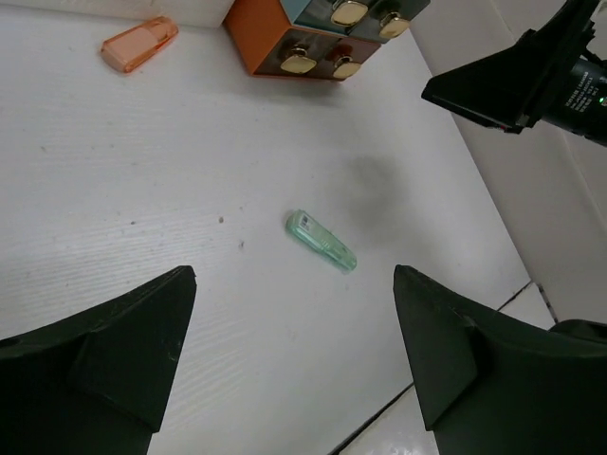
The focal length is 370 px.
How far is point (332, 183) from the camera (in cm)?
41.6
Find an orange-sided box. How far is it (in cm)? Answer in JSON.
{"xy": [322, 38], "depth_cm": 38.2}
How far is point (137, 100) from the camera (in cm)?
30.1
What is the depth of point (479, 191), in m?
0.663
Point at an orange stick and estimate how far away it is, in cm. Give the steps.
Location: (139, 44)
Edge pixels: (132, 27), (147, 58)
Size in pixels = sqrt((147 - 132)**2 + (58 - 27)**2) = 34 px
Real size ~ 2.8 cm
Distance from the camera = focal length * real size / size in pixels = 370 * 2.8 / 34 = 30.5 cm
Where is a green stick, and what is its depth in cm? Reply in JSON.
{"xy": [321, 242], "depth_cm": 35.8}
